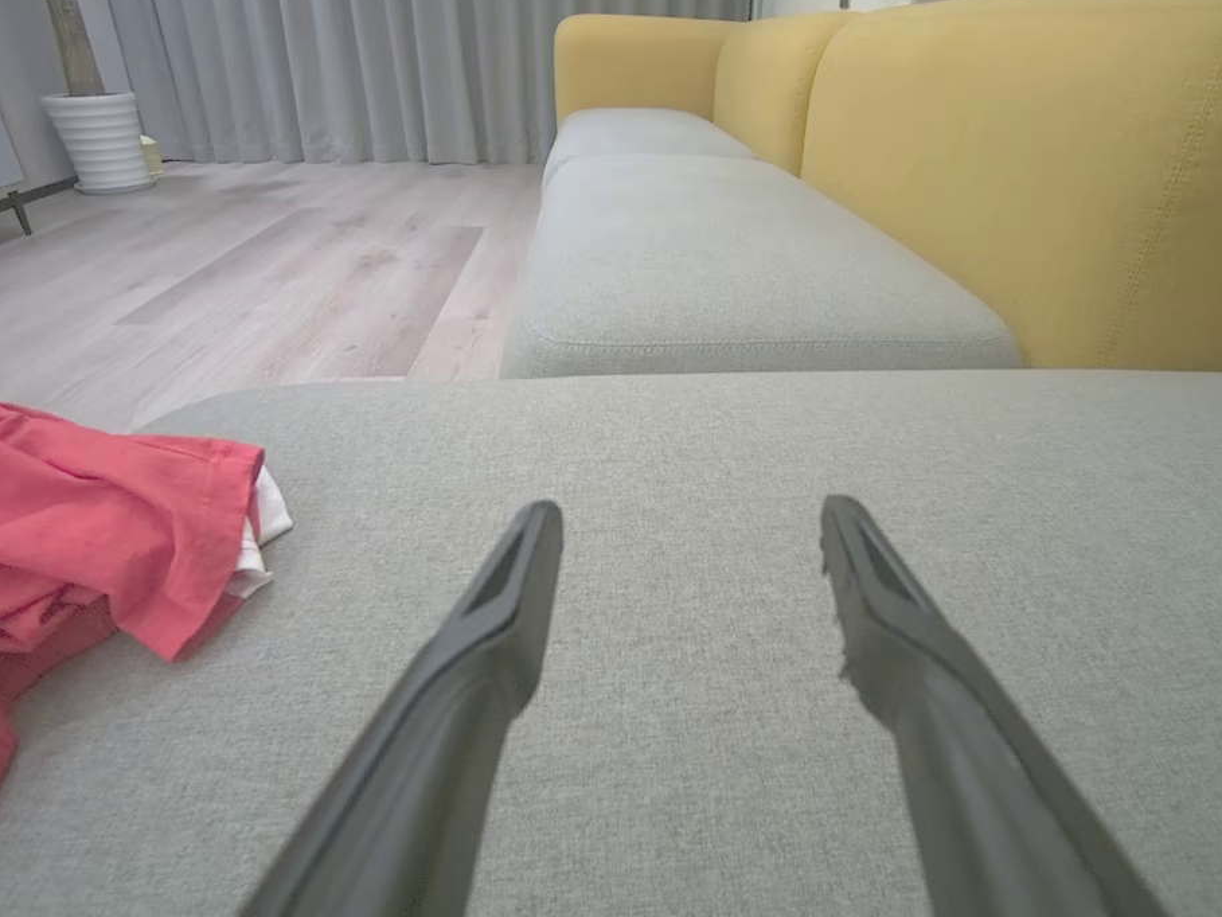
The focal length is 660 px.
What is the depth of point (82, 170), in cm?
259.2
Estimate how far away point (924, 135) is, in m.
0.999
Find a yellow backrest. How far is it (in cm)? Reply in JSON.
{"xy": [1137, 148], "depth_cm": 61.0}
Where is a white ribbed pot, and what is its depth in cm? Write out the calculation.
Pixel: (98, 128)
Endpoints: (66, 148), (140, 132)
Size in pixels = √((140 - 66)² + (148 - 132)²) = 76 px
Actual size ≈ 29.1 cm
Depth = focal length · actual size / size in pixels = 660 · 29.1 / 76 = 252.7 cm
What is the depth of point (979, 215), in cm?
85.2
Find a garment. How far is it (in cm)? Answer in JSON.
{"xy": [38, 535], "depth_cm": 23.0}
